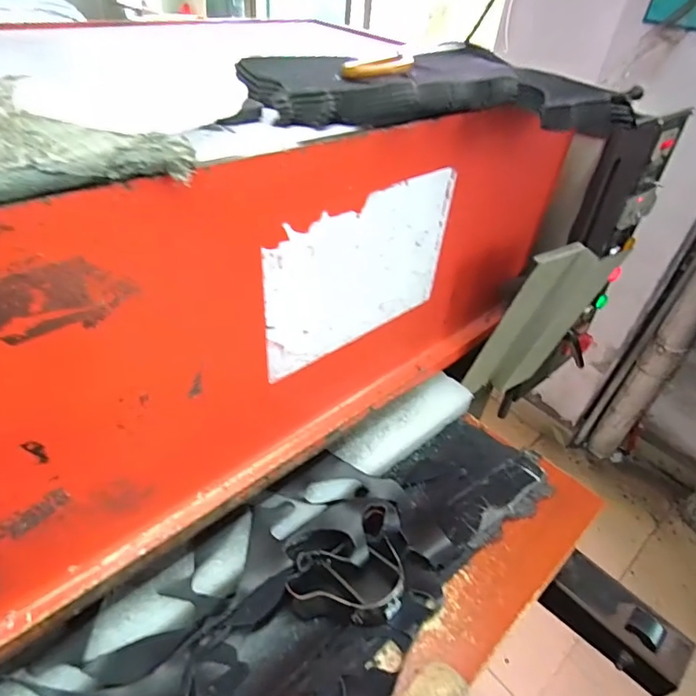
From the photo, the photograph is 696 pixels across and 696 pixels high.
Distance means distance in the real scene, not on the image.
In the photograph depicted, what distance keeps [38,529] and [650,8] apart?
1547mm

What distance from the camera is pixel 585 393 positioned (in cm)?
185.8

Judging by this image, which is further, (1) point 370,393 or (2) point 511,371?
(2) point 511,371

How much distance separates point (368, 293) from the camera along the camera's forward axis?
518 millimetres

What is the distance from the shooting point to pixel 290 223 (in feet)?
1.274

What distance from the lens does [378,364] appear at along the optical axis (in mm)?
609

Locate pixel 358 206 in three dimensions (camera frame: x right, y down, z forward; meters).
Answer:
(0.009, -0.127, 0.433)

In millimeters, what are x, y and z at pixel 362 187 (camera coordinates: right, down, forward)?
(13, -140, 423)

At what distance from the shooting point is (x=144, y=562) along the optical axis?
0.450 metres

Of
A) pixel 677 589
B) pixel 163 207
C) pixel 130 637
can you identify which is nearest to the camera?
pixel 163 207

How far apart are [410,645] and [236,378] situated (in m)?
0.306

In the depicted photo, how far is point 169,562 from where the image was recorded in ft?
1.609

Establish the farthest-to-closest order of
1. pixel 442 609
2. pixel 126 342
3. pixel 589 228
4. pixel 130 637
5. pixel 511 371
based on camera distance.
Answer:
pixel 511 371
pixel 589 228
pixel 442 609
pixel 130 637
pixel 126 342

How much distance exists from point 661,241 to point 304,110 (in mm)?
1438

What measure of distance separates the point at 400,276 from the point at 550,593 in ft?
1.354

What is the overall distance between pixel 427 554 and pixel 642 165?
625 mm

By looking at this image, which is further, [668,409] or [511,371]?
[668,409]

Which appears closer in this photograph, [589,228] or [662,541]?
[589,228]

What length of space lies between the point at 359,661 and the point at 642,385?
166.4cm

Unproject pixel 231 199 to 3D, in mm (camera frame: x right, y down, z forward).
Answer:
(-81, -103, 338)

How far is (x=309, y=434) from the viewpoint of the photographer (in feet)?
1.828

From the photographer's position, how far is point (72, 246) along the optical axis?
0.282 meters

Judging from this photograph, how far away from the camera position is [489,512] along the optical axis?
1.891 feet
